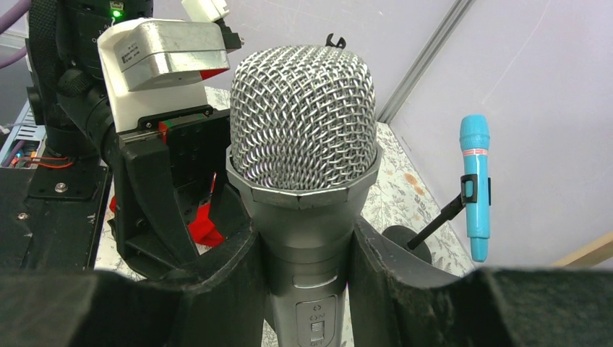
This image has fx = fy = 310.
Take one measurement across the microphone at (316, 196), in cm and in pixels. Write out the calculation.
True span ~ 3.9 cm
Edge pixels: (240, 192), (365, 200)
Span in pixels = sqrt((365 - 240)**2 + (200 - 192)**2) = 125 px
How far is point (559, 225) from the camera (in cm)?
56.6
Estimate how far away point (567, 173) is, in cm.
56.1
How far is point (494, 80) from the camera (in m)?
0.697
